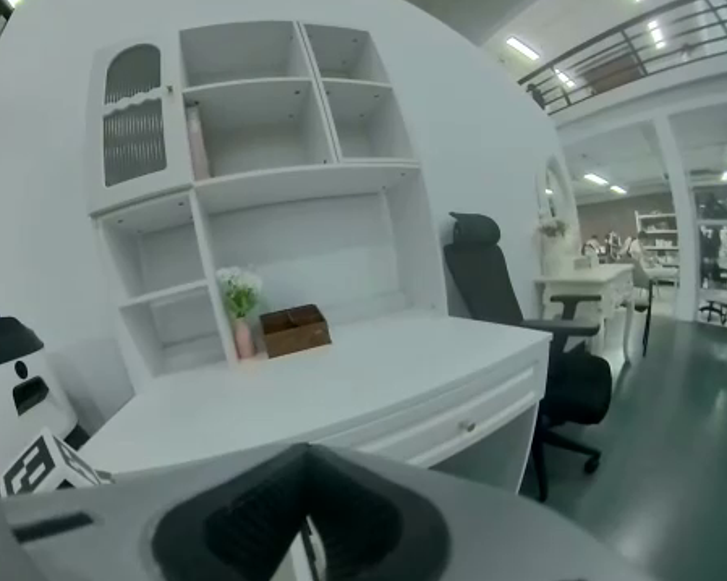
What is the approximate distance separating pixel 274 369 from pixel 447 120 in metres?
1.410

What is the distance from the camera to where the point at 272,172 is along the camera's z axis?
0.597m

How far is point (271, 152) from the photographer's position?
80.7cm

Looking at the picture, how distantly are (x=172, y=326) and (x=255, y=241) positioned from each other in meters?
0.410

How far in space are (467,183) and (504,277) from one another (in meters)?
0.500

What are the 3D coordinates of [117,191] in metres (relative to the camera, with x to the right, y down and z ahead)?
(-0.590, -0.278, 0.413)

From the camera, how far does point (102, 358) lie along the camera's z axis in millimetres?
550

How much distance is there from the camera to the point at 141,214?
492 mm

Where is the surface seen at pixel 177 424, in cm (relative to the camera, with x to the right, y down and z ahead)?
(-31.2, 22.4, 30.0)

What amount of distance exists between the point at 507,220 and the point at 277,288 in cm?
131.2

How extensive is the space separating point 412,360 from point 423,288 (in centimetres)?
47.2

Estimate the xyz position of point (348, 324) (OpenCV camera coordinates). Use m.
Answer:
(-0.053, 0.126, 0.907)

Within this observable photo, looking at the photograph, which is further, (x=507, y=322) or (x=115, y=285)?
(x=507, y=322)

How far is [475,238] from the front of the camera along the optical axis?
3.574 feet

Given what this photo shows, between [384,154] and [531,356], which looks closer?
[531,356]

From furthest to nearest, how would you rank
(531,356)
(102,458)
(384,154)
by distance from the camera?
(384,154)
(531,356)
(102,458)

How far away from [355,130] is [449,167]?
0.494 meters

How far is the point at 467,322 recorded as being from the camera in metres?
0.708

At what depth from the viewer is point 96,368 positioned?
1.751 ft

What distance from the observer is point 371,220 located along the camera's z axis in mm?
989

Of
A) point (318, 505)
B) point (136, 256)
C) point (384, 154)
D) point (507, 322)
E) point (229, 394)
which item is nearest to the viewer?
point (318, 505)

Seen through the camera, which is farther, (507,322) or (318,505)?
(507,322)

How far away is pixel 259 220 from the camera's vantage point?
80.4 centimetres
